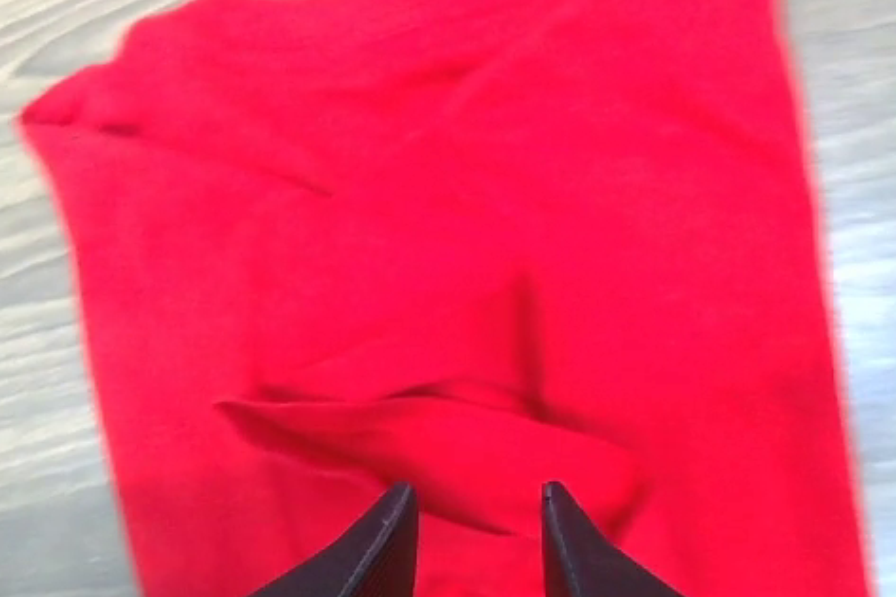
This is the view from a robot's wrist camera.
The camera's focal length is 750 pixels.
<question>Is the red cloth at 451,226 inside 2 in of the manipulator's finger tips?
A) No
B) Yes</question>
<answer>A) No</answer>
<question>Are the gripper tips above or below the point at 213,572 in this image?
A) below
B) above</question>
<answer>B) above</answer>
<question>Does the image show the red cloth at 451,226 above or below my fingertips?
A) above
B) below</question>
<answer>A) above</answer>
